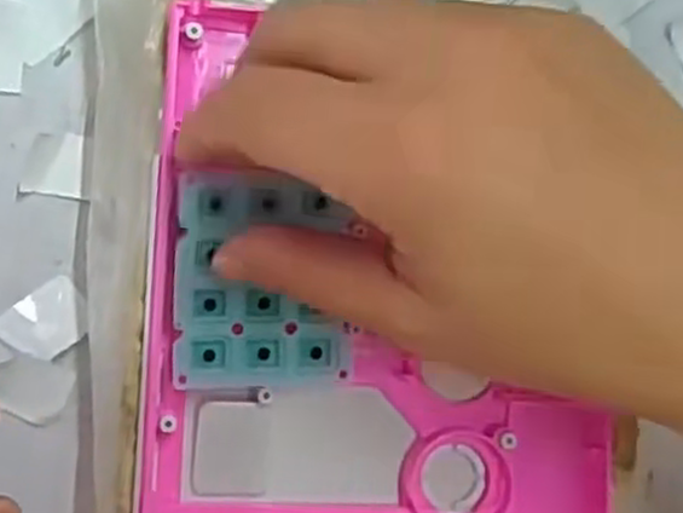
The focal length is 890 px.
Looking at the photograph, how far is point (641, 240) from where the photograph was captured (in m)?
0.177

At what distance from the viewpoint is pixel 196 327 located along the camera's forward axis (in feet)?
0.799

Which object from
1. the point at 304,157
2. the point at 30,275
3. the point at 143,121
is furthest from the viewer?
the point at 30,275

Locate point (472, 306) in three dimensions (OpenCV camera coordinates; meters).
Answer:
(0.026, 0.010, 0.185)

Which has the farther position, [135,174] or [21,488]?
[21,488]

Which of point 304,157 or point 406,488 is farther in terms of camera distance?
point 406,488

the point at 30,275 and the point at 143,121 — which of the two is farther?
the point at 30,275

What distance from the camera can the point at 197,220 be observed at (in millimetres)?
237

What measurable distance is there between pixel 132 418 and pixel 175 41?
0.105 m

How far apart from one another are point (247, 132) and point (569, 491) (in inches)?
6.24

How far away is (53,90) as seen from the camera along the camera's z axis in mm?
275

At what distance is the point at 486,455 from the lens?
27.8 cm

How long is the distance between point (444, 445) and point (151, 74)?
0.457 feet

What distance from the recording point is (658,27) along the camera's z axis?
0.325m

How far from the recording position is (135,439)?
0.245 m

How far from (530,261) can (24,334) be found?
0.542 ft

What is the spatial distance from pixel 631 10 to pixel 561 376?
0.185 meters

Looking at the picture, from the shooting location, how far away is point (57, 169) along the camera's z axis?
0.900 ft

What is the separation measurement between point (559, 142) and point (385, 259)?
0.156 ft

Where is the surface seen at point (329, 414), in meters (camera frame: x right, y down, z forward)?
(-0.004, 0.046, 0.271)

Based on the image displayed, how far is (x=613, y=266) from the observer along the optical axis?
0.577ft

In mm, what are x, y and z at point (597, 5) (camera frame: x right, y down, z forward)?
(90, -89, 321)

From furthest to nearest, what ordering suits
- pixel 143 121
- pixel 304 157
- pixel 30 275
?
pixel 30 275, pixel 143 121, pixel 304 157
